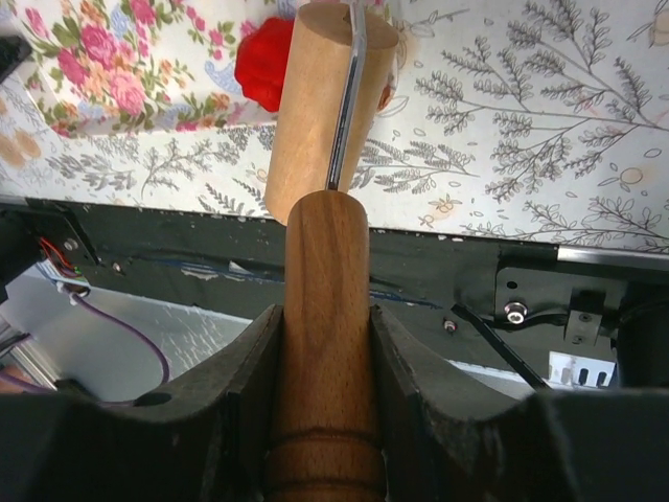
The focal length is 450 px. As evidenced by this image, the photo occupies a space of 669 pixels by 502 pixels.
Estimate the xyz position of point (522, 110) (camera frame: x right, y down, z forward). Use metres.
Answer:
(0.092, -0.069, 0.224)

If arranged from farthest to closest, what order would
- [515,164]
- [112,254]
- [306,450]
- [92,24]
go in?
[112,254] → [92,24] → [515,164] → [306,450]

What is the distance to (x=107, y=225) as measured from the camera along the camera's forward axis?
444mm

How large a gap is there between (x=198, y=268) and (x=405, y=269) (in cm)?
20.3

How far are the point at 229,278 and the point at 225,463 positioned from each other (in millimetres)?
345

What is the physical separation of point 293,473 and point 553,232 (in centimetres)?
21.6

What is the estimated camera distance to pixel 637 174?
0.220m

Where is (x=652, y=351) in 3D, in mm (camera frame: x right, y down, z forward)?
(155, 49, 220)

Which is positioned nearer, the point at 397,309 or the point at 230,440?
the point at 230,440

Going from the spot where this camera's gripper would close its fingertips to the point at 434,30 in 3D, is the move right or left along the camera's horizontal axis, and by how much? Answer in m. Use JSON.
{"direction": "right", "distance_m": 0.051}

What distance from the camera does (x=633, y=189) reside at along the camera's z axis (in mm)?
225

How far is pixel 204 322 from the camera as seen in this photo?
18.95 inches

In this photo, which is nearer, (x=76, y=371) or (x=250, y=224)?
(x=250, y=224)

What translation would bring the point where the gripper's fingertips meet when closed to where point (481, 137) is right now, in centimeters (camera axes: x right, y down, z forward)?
(8.0, -8.0, 9.1)

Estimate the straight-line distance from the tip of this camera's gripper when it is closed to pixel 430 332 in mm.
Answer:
211

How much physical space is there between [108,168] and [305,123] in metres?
0.280

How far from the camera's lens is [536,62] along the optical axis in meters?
0.208

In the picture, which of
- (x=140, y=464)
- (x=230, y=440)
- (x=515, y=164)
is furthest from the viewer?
(x=515, y=164)

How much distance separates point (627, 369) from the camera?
0.747 feet

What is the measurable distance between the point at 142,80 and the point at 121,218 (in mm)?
164

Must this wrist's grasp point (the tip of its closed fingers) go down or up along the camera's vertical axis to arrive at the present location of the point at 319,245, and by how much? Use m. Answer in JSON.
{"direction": "up", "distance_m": 0.022}

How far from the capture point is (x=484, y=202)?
0.864 ft

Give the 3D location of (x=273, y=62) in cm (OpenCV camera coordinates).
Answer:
(-3.1, -9.4, 22.6)

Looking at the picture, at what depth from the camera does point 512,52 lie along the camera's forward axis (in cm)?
21.0

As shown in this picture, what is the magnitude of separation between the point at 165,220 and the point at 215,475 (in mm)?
363

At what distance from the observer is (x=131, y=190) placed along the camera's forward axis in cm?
39.4
